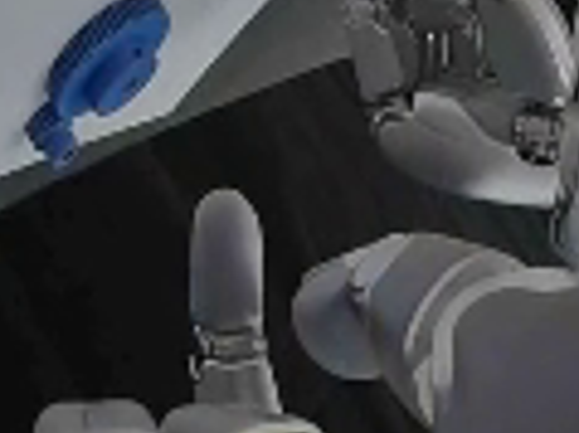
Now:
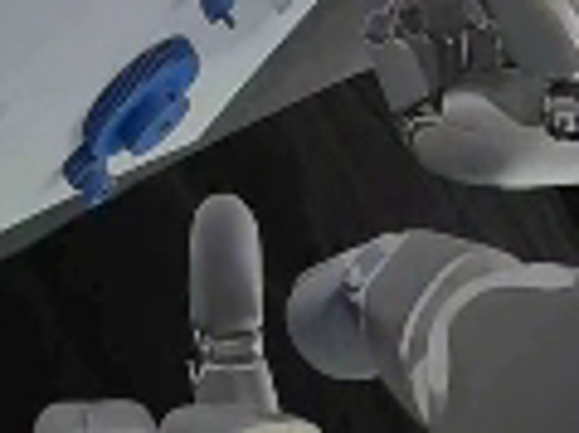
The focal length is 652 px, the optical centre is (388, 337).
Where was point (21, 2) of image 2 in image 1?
out of view
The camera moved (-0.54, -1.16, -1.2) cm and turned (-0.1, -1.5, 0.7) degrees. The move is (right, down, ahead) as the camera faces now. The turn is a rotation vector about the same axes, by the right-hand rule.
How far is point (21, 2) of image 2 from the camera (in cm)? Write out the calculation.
Same point in image 1: out of view, so can't triangulate
Depth by eye ≈ 14.1 cm
